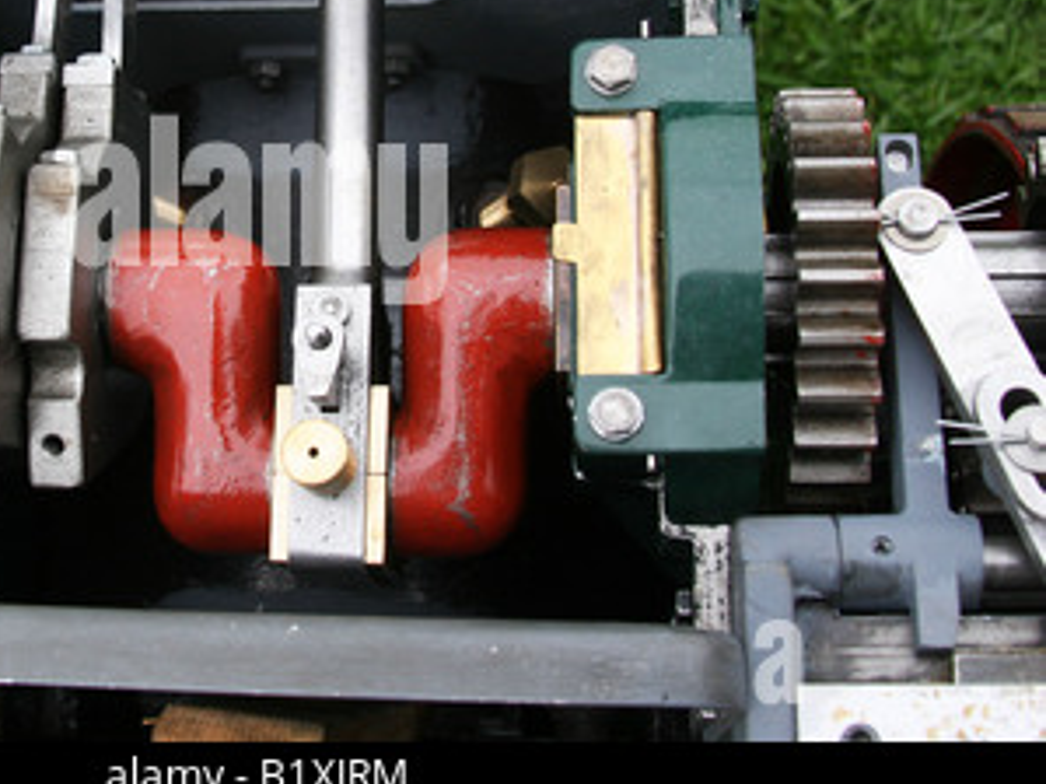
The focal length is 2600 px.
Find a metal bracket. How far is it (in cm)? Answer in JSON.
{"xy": [330, 439], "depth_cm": 64.0}
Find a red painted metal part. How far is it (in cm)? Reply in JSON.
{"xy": [239, 362], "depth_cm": 68.4}
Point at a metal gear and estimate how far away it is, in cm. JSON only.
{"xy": [830, 288], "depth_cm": 66.3}
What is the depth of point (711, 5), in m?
0.684
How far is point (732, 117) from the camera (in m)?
0.634
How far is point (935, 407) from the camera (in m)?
0.673
